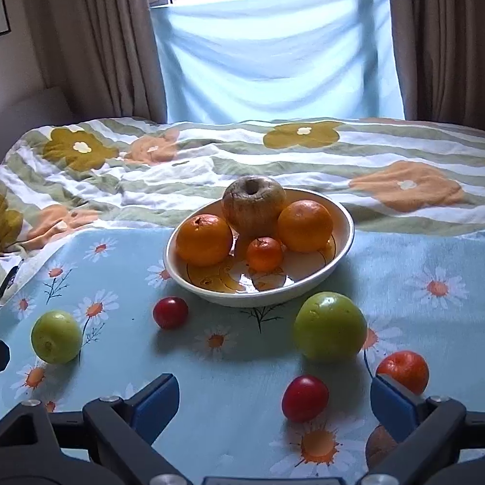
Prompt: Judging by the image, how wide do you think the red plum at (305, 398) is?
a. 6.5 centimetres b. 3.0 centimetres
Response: b

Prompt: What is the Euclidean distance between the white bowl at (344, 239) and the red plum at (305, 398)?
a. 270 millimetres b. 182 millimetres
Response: b

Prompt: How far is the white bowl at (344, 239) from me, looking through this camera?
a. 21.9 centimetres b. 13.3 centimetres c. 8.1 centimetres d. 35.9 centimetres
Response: d

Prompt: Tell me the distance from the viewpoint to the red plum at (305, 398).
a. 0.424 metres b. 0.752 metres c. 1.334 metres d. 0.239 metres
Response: d

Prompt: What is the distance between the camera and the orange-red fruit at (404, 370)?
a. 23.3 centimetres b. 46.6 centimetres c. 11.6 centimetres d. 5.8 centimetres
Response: a

